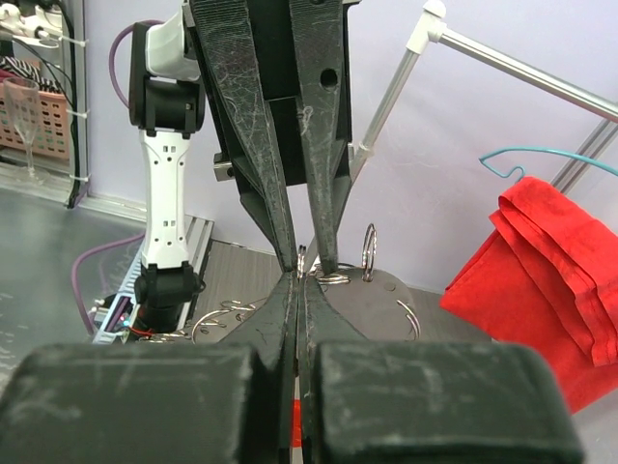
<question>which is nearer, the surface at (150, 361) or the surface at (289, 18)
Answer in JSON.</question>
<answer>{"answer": "surface at (150, 361)"}</answer>
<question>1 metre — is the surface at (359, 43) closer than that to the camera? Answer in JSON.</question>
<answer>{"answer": true}</answer>
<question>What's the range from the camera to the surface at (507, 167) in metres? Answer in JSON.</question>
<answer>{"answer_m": 0.828}</answer>
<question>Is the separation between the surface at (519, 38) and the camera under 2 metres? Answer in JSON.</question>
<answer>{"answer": true}</answer>
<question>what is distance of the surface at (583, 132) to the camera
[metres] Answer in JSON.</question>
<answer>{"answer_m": 0.780}</answer>
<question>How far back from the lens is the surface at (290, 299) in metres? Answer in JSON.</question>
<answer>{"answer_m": 0.112}</answer>
